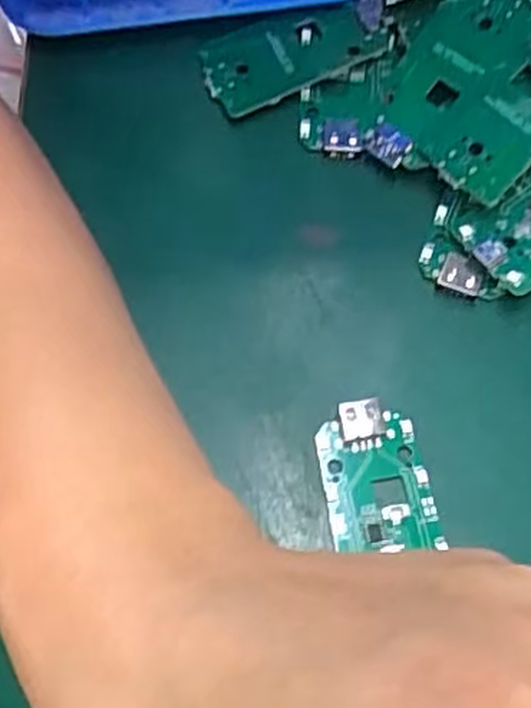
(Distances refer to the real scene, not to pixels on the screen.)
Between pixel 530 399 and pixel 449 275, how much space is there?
0.045 meters

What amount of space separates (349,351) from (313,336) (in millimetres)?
12

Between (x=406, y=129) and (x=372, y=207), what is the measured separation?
26 millimetres

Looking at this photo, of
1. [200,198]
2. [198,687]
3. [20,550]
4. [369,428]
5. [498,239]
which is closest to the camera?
[198,687]

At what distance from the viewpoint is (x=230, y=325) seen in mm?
271

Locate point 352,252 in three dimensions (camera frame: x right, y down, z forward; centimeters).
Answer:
(2.8, -3.1, 27.4)

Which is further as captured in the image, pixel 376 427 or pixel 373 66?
pixel 373 66

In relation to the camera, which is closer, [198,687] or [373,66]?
[198,687]

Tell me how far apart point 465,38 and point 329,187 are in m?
0.061

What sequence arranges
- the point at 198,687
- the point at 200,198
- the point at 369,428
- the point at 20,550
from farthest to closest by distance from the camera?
the point at 200,198
the point at 369,428
the point at 20,550
the point at 198,687

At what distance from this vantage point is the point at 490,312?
26.2 cm

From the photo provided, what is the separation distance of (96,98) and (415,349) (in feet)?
0.453

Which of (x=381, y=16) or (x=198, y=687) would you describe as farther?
(x=381, y=16)

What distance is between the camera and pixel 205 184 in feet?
0.965

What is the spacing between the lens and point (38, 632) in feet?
0.431

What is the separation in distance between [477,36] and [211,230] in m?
0.101

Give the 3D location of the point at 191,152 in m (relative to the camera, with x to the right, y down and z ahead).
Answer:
(-0.025, -0.066, 0.297)

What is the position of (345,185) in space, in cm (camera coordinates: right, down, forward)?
(2.6, -5.3, 28.2)

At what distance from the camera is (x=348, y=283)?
27.0 cm

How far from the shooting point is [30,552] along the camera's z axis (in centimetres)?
13.8

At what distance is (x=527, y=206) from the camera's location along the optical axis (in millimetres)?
268

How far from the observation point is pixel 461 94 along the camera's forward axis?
0.908 feet

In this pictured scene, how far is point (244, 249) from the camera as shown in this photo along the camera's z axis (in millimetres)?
282
